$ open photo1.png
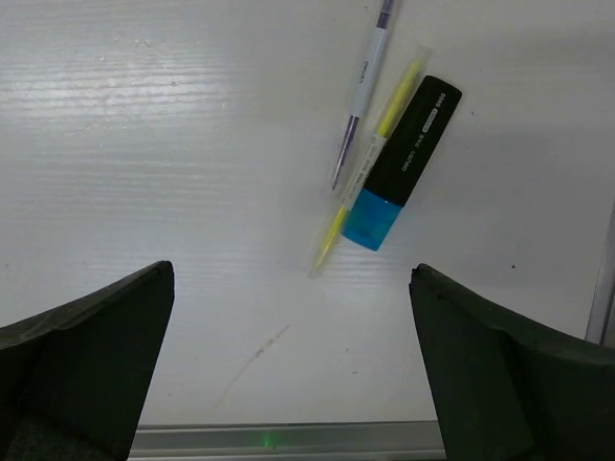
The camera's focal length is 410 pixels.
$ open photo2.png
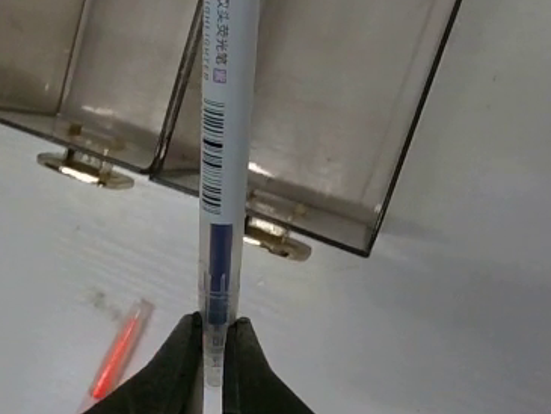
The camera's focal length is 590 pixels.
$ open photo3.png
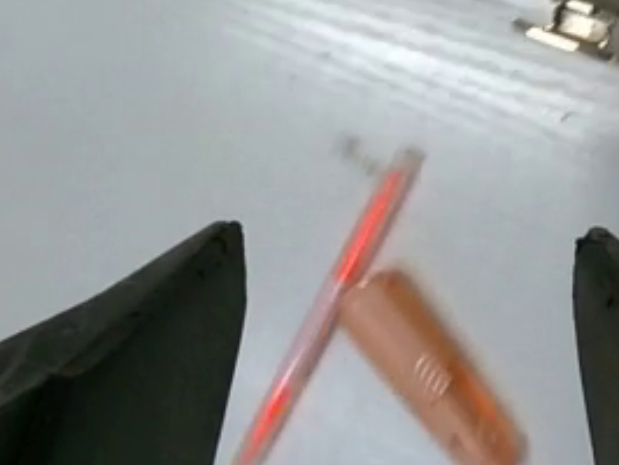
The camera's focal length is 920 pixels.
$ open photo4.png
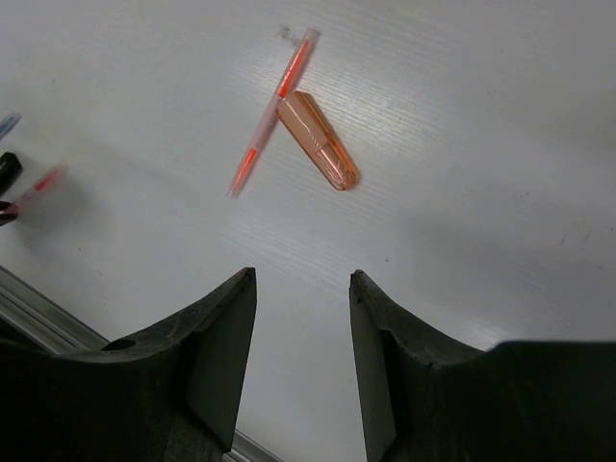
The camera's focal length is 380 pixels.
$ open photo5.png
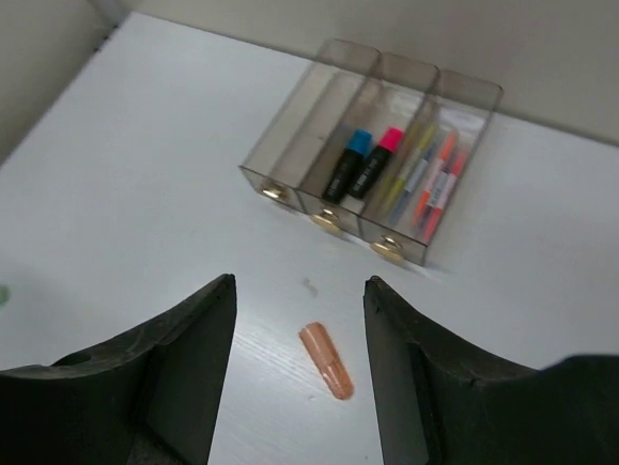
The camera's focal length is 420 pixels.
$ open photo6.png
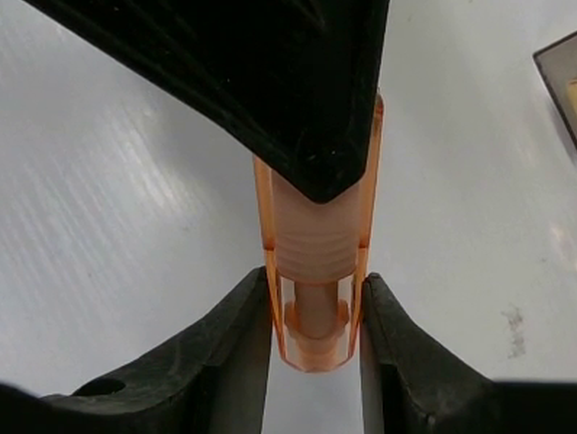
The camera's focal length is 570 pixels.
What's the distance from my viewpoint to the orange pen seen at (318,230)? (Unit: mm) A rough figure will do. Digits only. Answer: 125
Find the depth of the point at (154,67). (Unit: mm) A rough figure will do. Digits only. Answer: 85
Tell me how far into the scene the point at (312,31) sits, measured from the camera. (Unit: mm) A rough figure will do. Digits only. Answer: 90
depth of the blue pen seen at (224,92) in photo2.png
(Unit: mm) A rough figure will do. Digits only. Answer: 114
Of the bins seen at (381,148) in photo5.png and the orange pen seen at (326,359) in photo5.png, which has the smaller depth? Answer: orange pen
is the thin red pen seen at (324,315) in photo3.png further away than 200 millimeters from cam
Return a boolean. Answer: true
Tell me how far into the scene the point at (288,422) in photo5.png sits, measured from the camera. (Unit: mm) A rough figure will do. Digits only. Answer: 442
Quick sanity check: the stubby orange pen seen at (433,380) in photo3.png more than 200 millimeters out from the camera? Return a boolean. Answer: true
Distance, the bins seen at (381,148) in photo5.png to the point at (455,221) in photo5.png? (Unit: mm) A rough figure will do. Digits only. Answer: 129
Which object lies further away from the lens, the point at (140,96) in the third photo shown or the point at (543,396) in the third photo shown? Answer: point at (140,96) in the third photo shown
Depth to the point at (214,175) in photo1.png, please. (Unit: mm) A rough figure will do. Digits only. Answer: 252
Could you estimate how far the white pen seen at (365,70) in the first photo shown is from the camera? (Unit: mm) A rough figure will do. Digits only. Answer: 230
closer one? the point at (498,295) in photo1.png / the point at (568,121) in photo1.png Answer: point at (568,121) in photo1.png
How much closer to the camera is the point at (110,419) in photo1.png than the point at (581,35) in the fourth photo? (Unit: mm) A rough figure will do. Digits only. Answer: 119
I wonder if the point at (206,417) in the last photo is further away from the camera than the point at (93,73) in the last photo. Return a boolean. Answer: false
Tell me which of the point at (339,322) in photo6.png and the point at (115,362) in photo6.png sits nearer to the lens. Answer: point at (339,322) in photo6.png
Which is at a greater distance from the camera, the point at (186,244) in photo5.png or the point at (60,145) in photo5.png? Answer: point at (60,145) in photo5.png
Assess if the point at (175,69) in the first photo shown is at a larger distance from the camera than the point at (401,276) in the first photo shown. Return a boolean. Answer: false
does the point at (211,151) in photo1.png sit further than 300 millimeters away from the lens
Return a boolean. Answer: false
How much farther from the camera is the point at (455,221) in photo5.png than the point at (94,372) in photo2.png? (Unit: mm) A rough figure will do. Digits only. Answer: 209
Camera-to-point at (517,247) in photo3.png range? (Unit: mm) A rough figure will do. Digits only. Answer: 317
